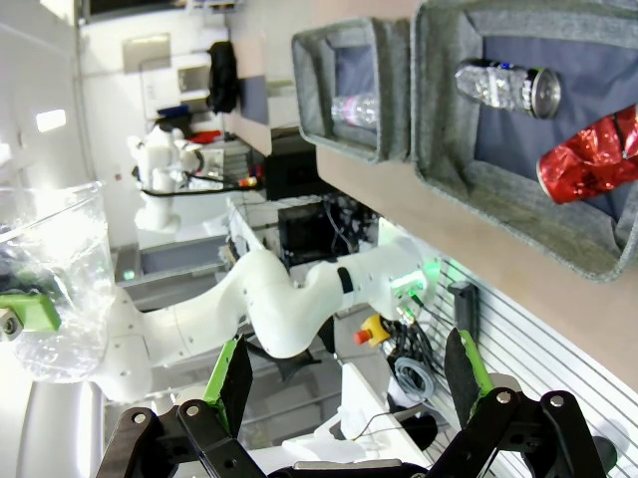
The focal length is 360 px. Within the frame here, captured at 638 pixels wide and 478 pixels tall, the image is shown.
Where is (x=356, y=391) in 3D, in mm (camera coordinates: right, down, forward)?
(115, 442, 1058)

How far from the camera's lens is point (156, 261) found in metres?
4.52

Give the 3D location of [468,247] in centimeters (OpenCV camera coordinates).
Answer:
(20.4, 0.0, 47.4)

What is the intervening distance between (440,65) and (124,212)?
5.10 m

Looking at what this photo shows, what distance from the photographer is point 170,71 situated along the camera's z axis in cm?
397.1

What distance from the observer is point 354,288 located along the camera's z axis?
29.60 inches

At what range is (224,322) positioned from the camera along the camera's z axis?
2.306 ft

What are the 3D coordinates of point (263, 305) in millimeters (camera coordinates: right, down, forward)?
(-103, 109, 678)

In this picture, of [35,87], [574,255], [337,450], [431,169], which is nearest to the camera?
[574,255]

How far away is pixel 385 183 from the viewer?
2.080 feet

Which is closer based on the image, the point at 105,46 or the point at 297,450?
the point at 297,450

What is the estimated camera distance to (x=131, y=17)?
3.42 meters

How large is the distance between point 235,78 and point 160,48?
110.46 inches

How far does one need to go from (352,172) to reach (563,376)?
1.840 feet

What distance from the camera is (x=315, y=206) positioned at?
301.3 centimetres

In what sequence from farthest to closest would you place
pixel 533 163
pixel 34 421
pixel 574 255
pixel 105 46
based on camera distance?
pixel 105 46
pixel 34 421
pixel 533 163
pixel 574 255

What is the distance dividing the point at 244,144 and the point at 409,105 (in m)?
1.70

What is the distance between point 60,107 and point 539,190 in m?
4.77

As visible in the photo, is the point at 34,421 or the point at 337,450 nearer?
the point at 337,450

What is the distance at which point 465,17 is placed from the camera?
0.35m

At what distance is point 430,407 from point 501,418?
0.92 meters

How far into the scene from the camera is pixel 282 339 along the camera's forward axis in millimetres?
651

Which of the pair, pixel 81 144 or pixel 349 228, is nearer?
pixel 349 228
